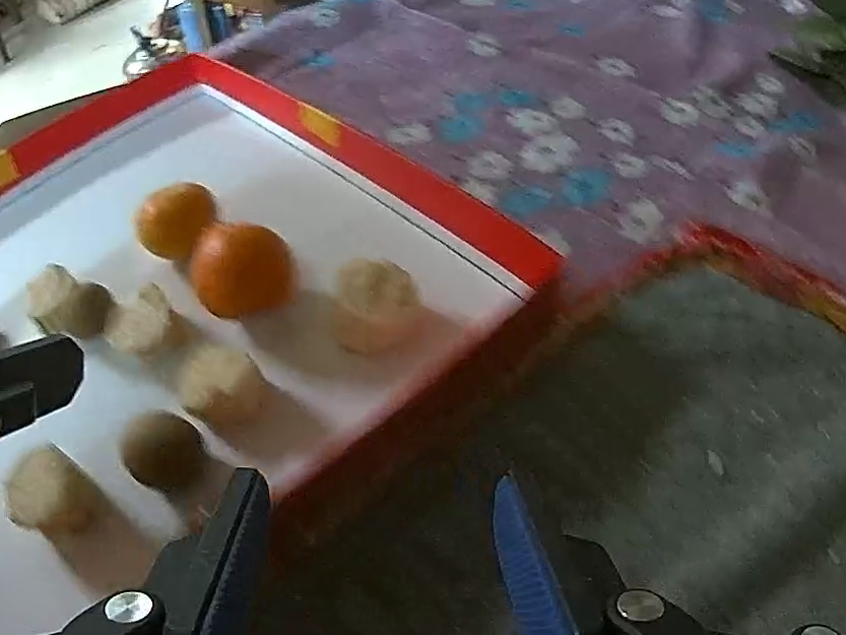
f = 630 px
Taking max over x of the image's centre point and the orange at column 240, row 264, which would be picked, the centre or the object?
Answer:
the centre
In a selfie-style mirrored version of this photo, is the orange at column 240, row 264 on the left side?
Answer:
no
